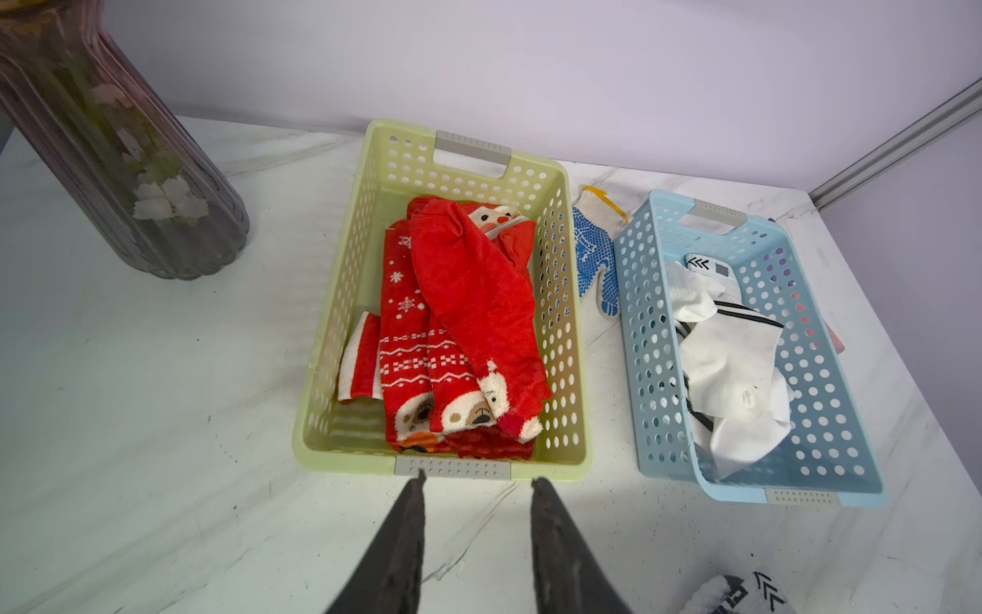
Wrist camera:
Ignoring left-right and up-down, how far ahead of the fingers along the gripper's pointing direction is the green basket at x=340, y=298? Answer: 18.4 centimeters
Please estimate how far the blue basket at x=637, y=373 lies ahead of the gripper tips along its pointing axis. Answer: 23.7 centimeters
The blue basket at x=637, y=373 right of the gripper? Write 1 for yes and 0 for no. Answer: 1
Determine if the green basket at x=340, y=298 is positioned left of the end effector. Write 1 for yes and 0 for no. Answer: 1
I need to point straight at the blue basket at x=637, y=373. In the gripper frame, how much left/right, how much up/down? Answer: right by 16.6 centimeters, then down by 14.3 centimeters
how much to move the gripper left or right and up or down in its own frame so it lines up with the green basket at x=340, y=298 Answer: left by 11.3 centimeters, then down by 3.3 centimeters
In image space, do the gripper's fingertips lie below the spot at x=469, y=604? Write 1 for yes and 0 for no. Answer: 0
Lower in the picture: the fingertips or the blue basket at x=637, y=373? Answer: the fingertips
